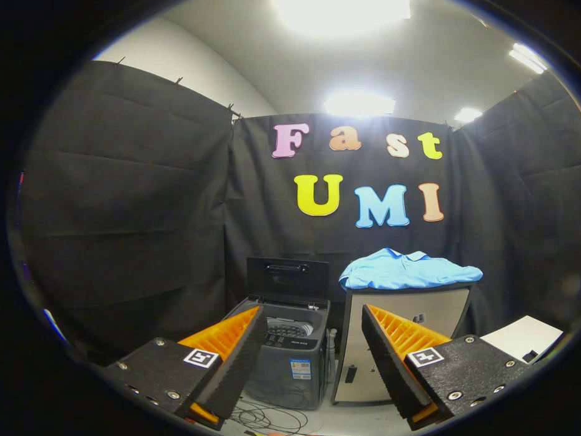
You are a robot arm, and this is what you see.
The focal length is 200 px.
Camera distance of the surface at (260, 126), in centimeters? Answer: Estimated at 139.4 centimeters.
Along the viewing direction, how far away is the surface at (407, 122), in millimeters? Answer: Close to 1219 millimeters.
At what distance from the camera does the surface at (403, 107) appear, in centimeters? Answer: Looks like 207.6 centimeters.
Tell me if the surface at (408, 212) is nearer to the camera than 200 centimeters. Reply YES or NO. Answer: YES
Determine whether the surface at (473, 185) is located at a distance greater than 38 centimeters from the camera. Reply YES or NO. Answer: YES
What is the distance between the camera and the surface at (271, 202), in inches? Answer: About 51.5 inches from the camera.
